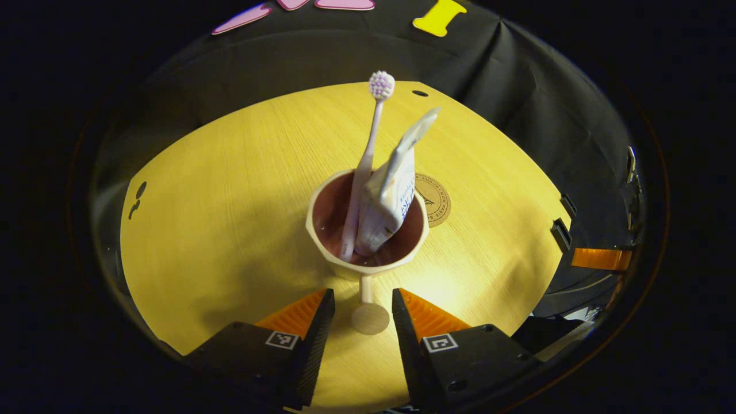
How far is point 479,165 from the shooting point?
31.5 centimetres

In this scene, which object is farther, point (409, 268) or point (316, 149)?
point (316, 149)

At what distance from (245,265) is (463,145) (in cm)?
46.1

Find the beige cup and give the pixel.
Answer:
(325, 218)

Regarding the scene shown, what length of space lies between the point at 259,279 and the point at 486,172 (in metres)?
0.426

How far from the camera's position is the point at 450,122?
15.15 inches

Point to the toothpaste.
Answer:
(391, 195)

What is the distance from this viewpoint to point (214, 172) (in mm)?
232

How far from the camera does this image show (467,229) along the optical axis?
0.239 metres

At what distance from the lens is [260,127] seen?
0.295m

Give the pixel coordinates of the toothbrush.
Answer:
[367,161]

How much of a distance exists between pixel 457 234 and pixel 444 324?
175 millimetres

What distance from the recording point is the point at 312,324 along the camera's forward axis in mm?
85

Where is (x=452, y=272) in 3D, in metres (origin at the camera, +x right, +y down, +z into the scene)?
(0.108, 0.087, 0.206)

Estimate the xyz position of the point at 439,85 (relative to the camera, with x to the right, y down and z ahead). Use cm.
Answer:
(28.9, -58.5, 53.7)

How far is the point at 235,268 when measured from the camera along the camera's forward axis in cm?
17.4

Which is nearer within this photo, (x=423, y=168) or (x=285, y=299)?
(x=285, y=299)

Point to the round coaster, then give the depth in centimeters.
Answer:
(437,198), 25.9 centimeters

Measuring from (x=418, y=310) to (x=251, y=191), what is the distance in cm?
26.0

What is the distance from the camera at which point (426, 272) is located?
20.4 centimetres

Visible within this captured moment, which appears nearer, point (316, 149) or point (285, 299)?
point (285, 299)
